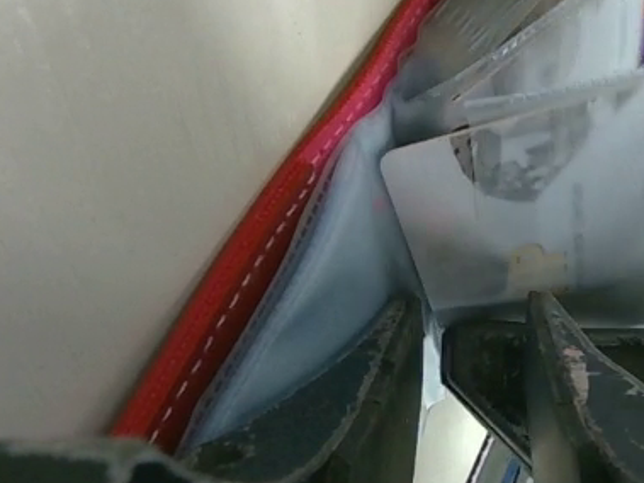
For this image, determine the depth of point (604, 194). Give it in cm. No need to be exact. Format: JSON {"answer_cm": 13}
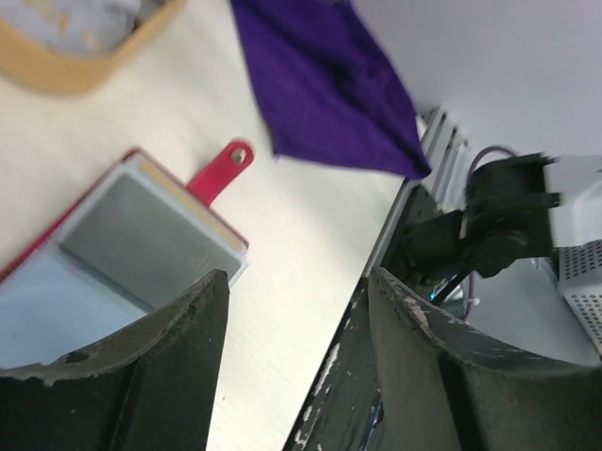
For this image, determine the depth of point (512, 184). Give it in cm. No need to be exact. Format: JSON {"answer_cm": 33}
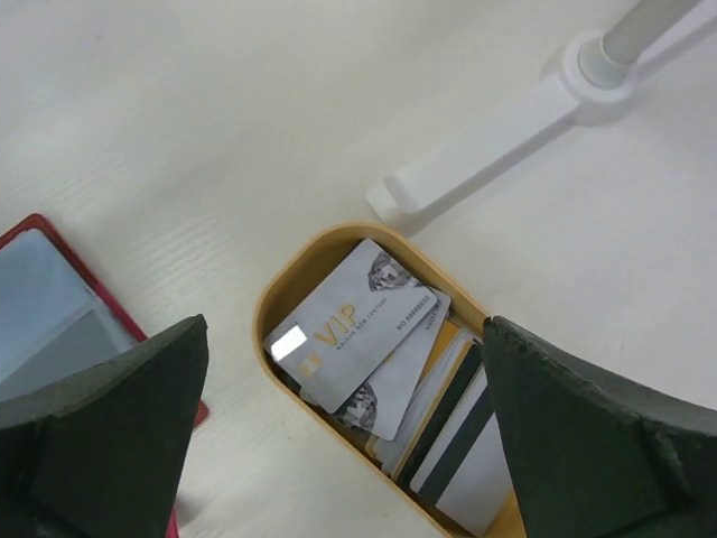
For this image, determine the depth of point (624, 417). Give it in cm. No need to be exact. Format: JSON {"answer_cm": 7}
